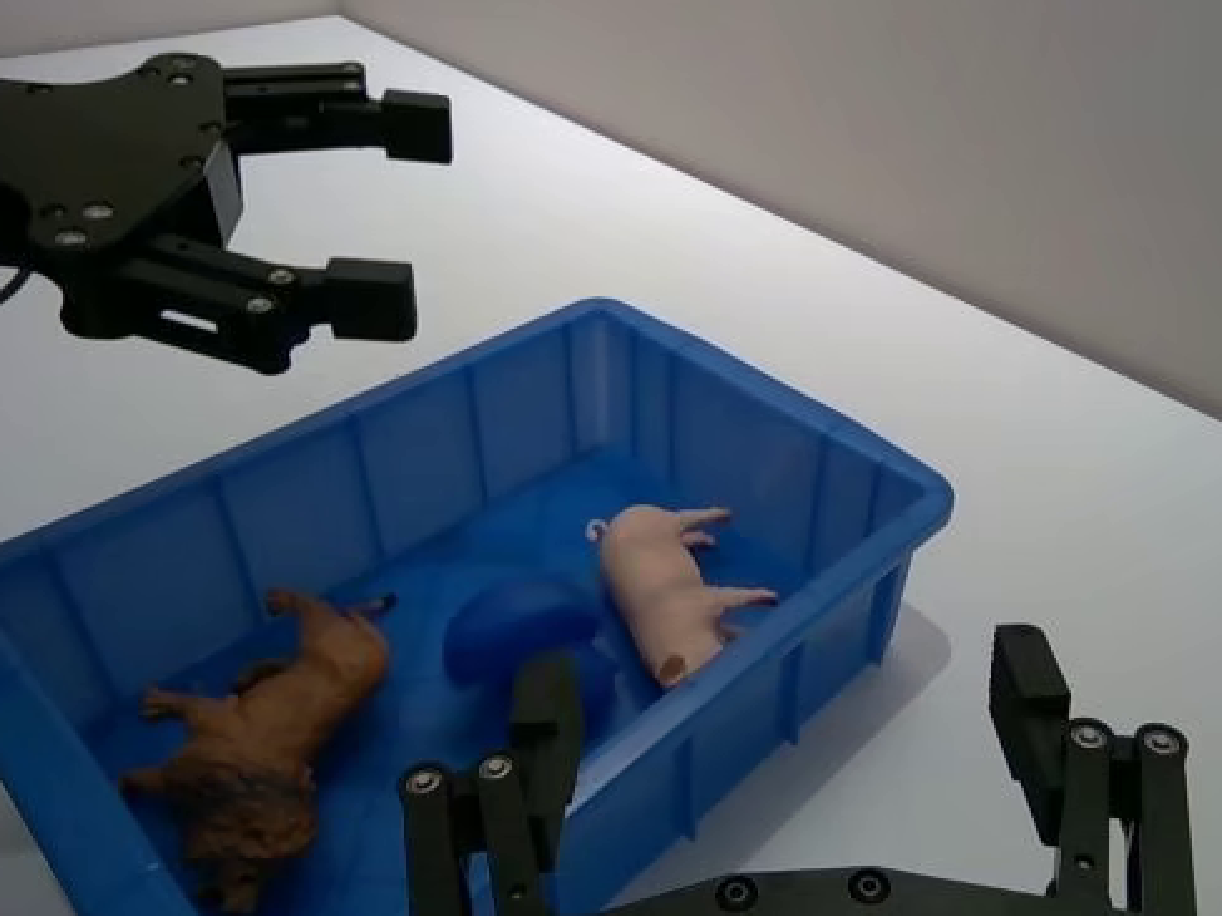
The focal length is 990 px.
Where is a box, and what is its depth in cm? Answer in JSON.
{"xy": [811, 455], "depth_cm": 35.2}
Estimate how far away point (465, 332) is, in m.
0.521
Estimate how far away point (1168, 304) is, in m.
0.501
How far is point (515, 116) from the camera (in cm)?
76.3
